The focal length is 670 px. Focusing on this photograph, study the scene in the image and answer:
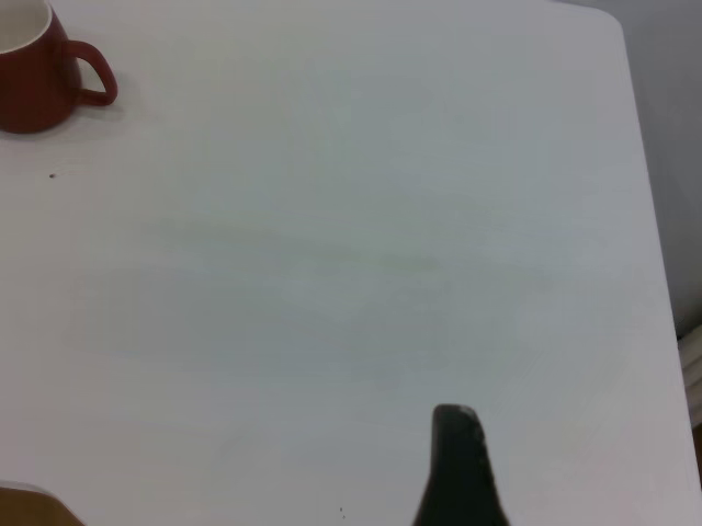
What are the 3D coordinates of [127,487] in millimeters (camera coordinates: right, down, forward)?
(-131, 132, 405)

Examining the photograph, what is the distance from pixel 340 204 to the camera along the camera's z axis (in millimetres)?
526

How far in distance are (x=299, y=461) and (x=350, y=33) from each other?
1.311 feet

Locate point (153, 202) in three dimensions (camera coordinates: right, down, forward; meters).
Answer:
(-0.146, -0.051, 0.510)

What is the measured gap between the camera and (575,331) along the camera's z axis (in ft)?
1.60

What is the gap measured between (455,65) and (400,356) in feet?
0.98

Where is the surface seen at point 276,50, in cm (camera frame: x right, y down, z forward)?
(-6.1, -19.7, 60.5)

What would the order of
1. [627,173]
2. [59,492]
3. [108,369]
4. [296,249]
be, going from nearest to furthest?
[59,492], [108,369], [296,249], [627,173]

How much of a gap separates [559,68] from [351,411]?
1.279ft

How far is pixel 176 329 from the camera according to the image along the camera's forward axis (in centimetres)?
45.9

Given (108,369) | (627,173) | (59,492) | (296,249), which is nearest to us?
(59,492)

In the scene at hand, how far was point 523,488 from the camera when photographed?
427 mm

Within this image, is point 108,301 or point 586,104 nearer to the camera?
point 108,301

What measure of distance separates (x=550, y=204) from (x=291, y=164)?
213mm

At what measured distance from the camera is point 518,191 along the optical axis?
549 mm

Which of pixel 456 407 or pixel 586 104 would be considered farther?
pixel 586 104

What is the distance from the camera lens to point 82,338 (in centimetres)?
45.0

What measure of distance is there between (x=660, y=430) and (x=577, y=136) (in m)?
0.26

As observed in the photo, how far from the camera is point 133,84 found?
1.863ft

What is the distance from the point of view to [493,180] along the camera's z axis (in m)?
0.55

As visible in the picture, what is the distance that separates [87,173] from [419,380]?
0.30 metres

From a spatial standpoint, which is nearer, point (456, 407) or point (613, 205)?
point (456, 407)

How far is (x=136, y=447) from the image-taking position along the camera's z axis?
0.42 meters
